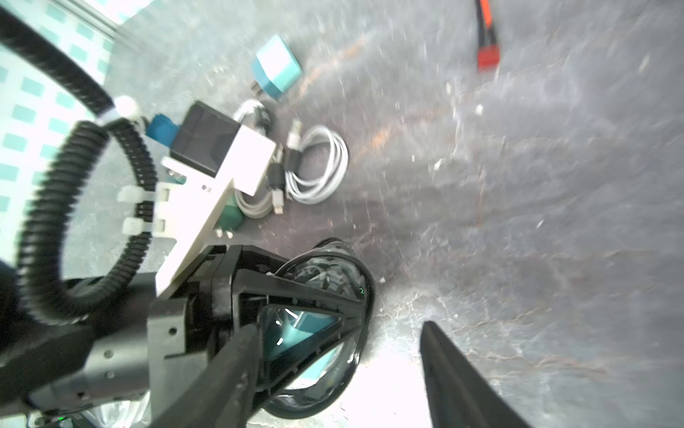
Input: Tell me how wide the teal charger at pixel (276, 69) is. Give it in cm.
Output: 4.8 cm
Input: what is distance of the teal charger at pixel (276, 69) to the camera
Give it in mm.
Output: 254 mm
